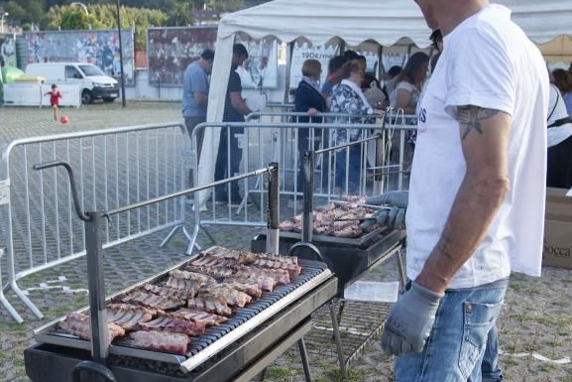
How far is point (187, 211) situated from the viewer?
8444mm

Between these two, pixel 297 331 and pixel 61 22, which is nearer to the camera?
pixel 297 331

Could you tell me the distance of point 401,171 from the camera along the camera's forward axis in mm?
6659

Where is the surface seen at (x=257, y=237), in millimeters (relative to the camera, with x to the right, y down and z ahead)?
(-172, 285, 4154)

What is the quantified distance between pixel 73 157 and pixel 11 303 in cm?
922

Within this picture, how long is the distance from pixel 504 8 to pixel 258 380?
96.4 inches

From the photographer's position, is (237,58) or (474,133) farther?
(237,58)

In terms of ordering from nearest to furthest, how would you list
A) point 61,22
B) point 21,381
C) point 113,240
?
point 21,381 < point 113,240 < point 61,22

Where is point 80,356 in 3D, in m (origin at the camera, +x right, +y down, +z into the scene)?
(-0.72, 0.58, 2.43)

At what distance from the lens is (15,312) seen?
528cm

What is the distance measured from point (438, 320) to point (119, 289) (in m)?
4.56

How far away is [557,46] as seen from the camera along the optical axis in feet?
46.7

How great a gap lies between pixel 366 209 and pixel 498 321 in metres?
1.57

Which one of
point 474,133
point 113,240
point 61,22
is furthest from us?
point 61,22

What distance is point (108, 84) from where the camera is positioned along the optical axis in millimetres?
35316

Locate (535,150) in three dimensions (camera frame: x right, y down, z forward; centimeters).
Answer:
(78, -13, 210)

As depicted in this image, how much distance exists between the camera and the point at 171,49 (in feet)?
128

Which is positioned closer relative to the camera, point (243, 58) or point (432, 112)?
point (432, 112)

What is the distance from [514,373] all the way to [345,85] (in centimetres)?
562

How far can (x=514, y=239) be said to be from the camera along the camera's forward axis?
2.14 m

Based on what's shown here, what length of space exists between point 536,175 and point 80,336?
166 centimetres

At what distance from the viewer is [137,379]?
2247 mm

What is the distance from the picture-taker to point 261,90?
1168 inches
